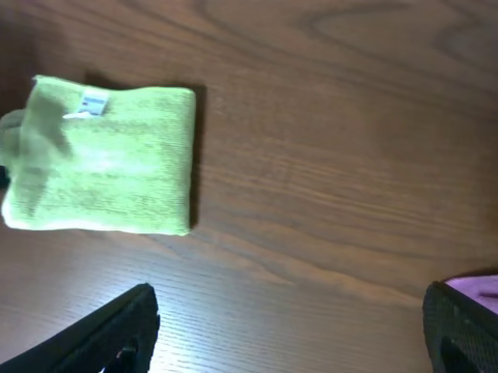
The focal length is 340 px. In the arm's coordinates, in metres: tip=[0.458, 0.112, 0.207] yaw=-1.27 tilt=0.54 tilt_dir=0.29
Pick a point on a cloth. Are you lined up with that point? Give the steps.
Cloth: at (100, 167)
Spot straight below the gripper: (284, 249)
Error right in the image: about -0.161 m
Error up in the image: about 0.071 m
Image right, in the arm's axes = (cos(yaw), sin(yaw)) = (cos(-1.27), sin(-1.27)) = (0.296, -0.955)
Image up, in the arm's axes = (-sin(yaw), cos(yaw)) = (0.955, 0.296)
Move = error right * image right + error up * image up = -0.161 * (0.296, -0.955) + 0.071 * (0.955, 0.296) = (0.020, 0.175) m
New position = tip + move = (0.458, 0.112) + (0.020, 0.175) = (0.478, 0.287) m
Distance to move = sqrt(0.020^2 + 0.175^2) = 0.176 m
Lined up (within 0.02 m)? 0.176 >= 0.02, so no
